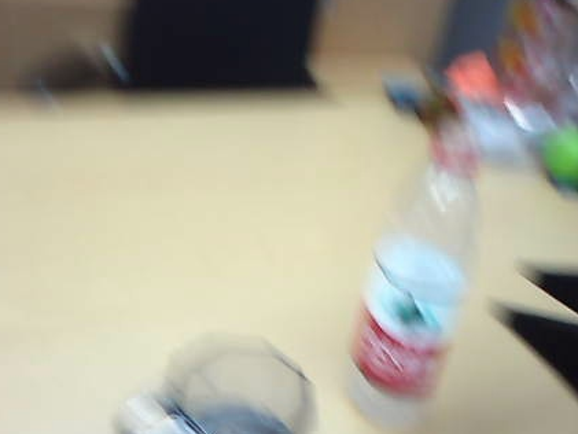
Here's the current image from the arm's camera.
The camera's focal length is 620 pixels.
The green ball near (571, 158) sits 96.7 cm from the camera.
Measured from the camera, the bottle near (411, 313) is 43.4 cm away.
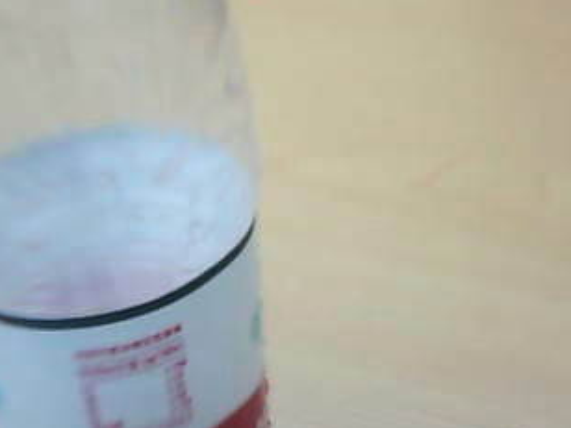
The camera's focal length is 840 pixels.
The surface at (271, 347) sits 31.5 cm from the camera.
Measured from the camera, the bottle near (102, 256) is 13.4 cm away.
